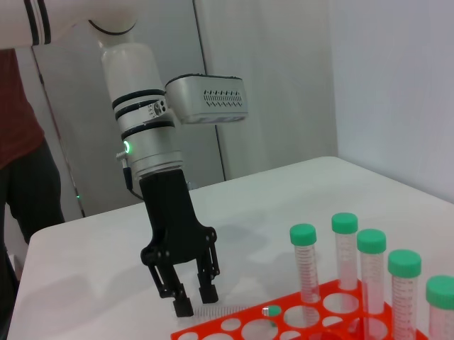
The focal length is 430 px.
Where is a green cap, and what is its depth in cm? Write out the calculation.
Position in the image: (440, 286)
Endpoints: (440, 275), (440, 307)
Size in the image = 307 - 275 = 32 px
Real size ≈ 2.0 cm
Depth = focal length · real size / size in the image = 430 · 2.0 / 32 = 26.9 cm
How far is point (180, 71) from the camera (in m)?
2.34
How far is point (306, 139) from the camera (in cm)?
144.3
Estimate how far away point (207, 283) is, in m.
0.48
